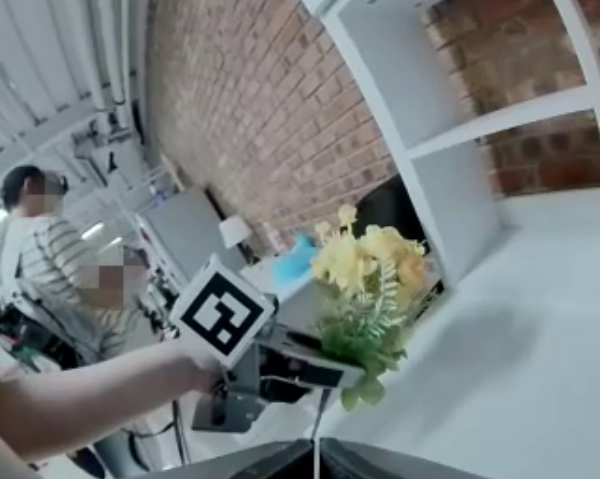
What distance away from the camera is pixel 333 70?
2.589 feet

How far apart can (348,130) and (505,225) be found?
1.753 feet

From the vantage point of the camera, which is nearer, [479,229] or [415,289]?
[415,289]

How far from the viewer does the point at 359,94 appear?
766 mm

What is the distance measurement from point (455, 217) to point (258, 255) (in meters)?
1.734

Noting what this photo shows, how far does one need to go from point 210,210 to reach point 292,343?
7.001ft

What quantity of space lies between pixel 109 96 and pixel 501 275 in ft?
9.010

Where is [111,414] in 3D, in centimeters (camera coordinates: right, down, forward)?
(-18.3, 15.4, 20.5)

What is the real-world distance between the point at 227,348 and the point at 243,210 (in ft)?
5.768

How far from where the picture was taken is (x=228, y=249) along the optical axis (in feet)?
7.346

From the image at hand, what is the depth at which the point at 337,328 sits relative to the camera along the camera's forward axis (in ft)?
0.834

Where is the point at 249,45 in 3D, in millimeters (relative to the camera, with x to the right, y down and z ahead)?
(-190, -731, 1002)

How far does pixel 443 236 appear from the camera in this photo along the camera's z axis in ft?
1.416

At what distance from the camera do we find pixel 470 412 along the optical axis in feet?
0.761

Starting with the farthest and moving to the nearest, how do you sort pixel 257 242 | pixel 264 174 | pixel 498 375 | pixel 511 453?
1. pixel 257 242
2. pixel 264 174
3. pixel 498 375
4. pixel 511 453

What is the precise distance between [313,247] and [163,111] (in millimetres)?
1783

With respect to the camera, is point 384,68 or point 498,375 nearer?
point 498,375

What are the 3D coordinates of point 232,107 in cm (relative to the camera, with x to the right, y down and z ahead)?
(-31.9, -63.6, 133.4)

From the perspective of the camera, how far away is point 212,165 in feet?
6.331

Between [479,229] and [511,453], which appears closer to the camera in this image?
[511,453]

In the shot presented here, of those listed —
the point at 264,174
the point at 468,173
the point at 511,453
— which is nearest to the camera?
the point at 511,453

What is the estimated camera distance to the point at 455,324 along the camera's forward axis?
368mm

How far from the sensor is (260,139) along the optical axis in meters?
1.286
